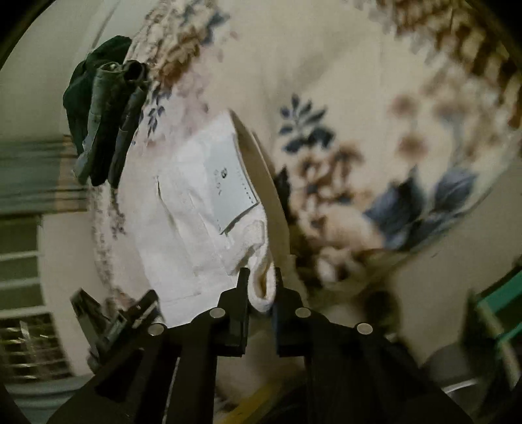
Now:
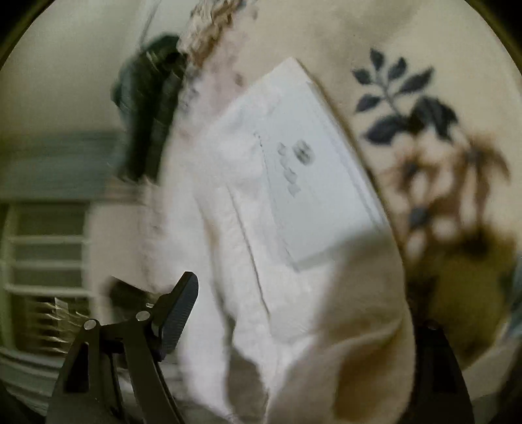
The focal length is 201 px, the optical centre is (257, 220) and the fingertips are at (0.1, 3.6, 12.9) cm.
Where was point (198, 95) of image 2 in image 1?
[165, 113]
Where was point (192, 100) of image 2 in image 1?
[161, 117]
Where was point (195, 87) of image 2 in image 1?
[163, 106]
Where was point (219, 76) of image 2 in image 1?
[186, 101]
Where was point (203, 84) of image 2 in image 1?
[171, 105]
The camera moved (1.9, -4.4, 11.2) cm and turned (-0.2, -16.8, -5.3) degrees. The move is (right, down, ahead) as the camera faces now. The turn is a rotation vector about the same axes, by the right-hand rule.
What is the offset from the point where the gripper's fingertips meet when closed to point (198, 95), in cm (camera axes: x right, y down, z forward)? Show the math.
In image 1: (165, 113)
Lens distortion: too large to triangulate
Depth by eye ≈ 22.6 cm
Right of the camera ≈ -7.9 cm
Down from the camera ≈ -16.9 cm
Offset = (right, down, depth) − fingertips = (-7.9, -16.9, 22.6) − (0.1, 3.6, 12.9) = (-8.0, -20.5, 9.7) cm
Is that point where the fingertips would close? no
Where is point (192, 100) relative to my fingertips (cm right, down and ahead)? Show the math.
In image 1: (161, 117)
Lens distortion: too large to triangulate
Depth by eye ≈ 24.5 cm
Right of the camera ≈ -9.3 cm
Down from the camera ≈ -17.4 cm
Offset = (right, down, depth) − fingertips = (-9.3, -17.4, 24.5) − (0.1, 3.6, 12.9) = (-9.4, -21.0, 11.6) cm
Is that point where the fingertips would close? no
